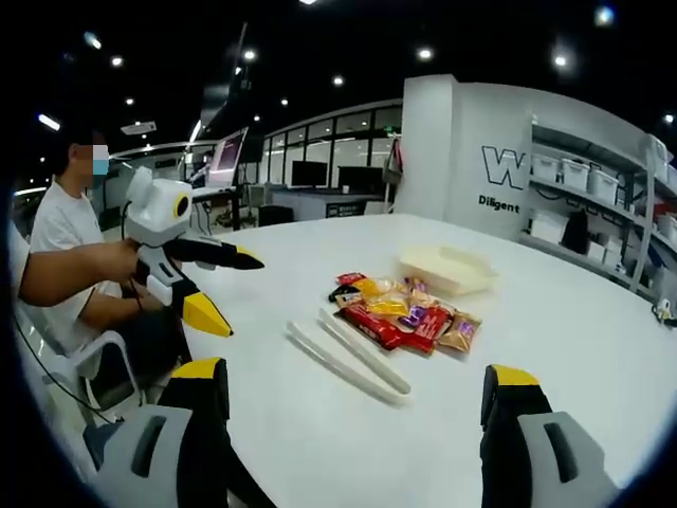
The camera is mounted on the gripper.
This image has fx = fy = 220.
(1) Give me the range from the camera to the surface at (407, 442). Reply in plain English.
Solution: About 12 cm.
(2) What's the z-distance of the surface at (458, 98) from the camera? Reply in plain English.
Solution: I'd estimate 204 cm.
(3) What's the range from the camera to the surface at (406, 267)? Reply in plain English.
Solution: 38 cm.
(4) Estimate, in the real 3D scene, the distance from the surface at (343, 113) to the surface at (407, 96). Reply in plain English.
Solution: That's roughly 185 cm.
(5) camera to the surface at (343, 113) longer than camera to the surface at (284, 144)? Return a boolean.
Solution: false
